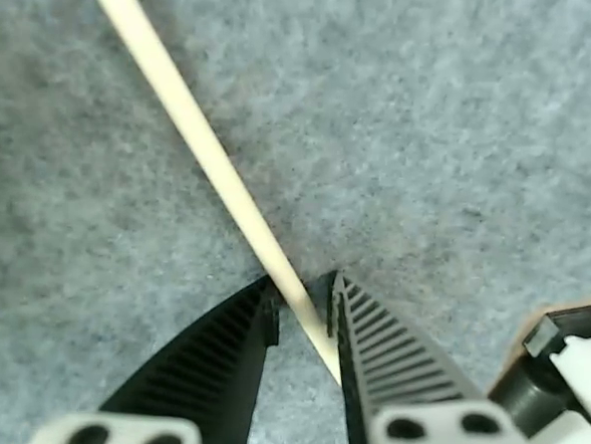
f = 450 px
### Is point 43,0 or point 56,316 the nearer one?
point 43,0

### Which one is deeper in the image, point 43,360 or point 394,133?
point 43,360

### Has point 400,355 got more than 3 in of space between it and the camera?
yes

